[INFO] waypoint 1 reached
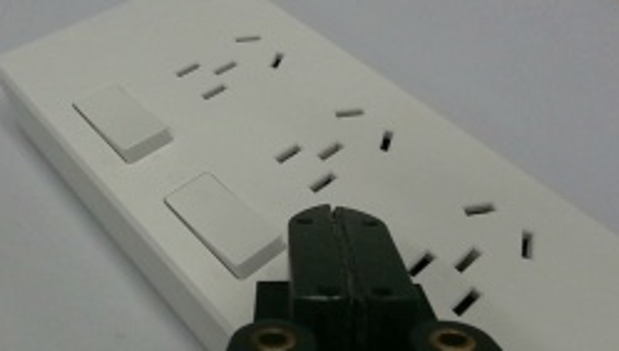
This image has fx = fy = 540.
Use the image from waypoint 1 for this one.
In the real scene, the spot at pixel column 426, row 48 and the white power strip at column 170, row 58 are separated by 104 millimetres, point to point.
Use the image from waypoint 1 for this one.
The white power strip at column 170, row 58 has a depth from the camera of 163 millimetres.
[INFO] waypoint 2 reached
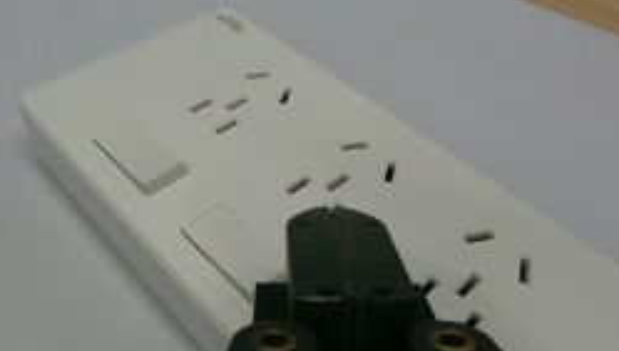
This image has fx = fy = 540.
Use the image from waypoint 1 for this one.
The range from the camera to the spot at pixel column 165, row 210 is 126 millimetres.
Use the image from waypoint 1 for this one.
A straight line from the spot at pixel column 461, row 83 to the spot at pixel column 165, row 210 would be 127 millimetres long.
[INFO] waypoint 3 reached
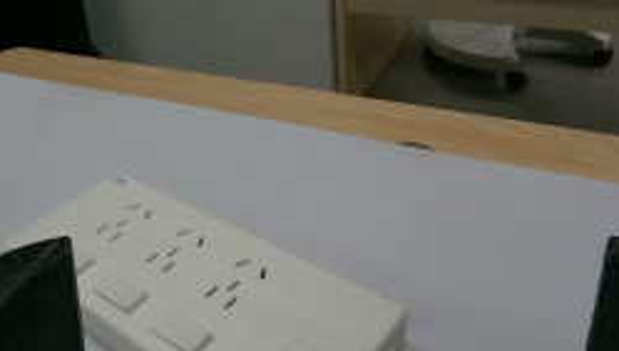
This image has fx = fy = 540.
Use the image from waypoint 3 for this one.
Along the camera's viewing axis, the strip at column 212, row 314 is 245 millimetres out.
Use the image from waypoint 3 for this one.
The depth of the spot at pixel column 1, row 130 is 460 millimetres.
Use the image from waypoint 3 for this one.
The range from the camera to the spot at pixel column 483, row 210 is 335 millimetres.
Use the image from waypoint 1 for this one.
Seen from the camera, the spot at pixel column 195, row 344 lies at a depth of 130 millimetres.
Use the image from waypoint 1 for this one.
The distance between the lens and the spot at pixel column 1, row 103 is 181 millimetres.
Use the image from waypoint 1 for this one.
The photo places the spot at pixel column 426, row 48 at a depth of 218 millimetres.
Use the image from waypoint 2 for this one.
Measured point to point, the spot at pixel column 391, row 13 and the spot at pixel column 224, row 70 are 113 millimetres apart.
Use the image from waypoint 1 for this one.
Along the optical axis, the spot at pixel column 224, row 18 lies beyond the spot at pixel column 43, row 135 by 26 millimetres.
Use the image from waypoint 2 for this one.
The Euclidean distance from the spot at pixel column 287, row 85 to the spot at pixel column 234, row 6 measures 99 millimetres.
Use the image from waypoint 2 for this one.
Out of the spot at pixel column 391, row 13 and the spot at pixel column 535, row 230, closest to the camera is the spot at pixel column 535, row 230.
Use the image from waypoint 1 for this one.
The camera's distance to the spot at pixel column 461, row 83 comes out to 206 millimetres.
